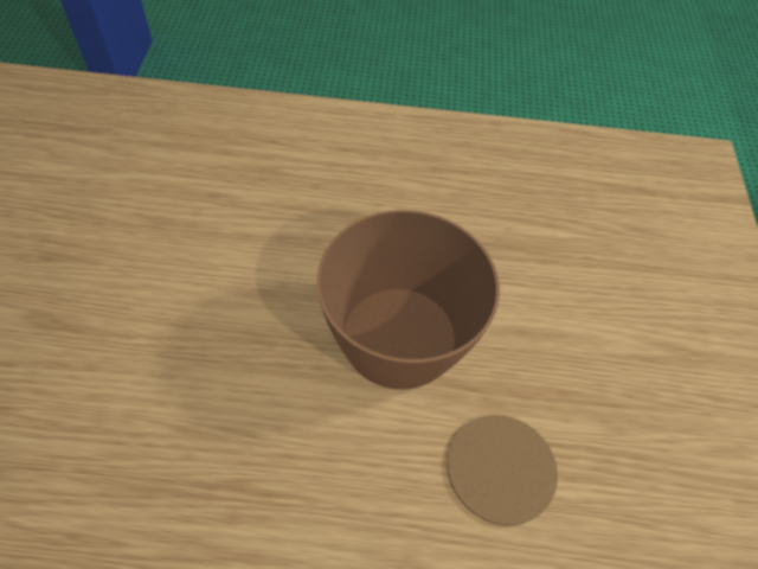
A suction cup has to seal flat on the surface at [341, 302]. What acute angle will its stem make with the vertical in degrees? 75
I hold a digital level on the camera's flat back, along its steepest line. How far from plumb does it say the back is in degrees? 56
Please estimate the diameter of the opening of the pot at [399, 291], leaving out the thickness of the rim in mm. 138
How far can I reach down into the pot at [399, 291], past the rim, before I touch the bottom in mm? 90
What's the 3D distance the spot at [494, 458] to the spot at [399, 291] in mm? 176
